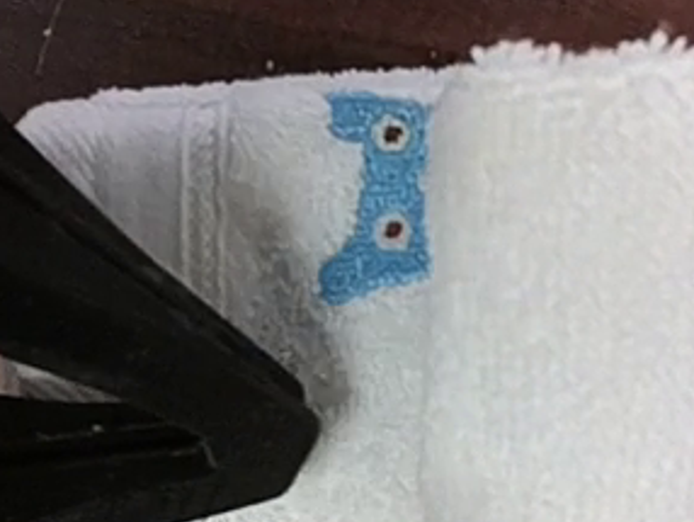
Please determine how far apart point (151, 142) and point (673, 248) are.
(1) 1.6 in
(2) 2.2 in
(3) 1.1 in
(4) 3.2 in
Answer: 4
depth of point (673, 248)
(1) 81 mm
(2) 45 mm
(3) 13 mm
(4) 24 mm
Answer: 1
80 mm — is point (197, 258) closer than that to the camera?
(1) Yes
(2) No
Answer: 2
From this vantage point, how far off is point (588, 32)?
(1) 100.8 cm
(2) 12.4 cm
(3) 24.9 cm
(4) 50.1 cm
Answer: 2
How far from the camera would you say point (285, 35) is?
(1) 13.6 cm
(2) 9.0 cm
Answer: 1
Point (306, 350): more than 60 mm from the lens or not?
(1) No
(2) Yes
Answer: 2
